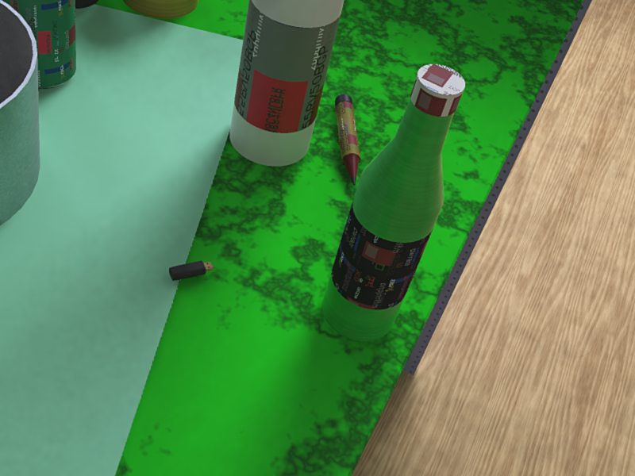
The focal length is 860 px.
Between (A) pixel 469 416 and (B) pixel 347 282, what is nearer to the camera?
(B) pixel 347 282

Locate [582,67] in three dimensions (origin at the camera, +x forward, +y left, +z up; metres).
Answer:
(2.727, -0.838, 0.541)

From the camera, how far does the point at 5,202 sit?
66.7 cm

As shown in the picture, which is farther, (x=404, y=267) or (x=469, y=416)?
(x=469, y=416)

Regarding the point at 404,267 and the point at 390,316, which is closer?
the point at 404,267

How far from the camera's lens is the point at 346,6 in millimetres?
998

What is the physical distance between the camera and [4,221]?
680 millimetres

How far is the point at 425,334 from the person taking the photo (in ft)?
5.550

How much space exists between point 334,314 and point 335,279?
3.2 centimetres

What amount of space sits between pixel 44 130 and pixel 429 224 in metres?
0.372

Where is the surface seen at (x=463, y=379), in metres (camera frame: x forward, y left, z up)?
(1.803, -0.305, -0.296)

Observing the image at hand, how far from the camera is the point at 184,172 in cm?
75.7

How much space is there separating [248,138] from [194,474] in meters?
0.320

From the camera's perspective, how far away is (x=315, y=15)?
26.62 inches

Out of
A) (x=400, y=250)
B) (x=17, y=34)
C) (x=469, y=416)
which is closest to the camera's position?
(x=400, y=250)

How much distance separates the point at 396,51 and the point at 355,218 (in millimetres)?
410

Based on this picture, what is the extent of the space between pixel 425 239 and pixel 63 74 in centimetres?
39.6

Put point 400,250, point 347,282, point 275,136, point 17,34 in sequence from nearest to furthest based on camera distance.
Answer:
point 400,250 < point 347,282 < point 17,34 < point 275,136

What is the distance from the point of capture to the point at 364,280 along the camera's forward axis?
0.621 m

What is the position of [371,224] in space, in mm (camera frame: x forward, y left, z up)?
(585, -37, 9)

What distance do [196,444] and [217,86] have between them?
393 millimetres

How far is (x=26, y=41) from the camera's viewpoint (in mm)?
676

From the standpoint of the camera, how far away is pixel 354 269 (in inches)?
24.44
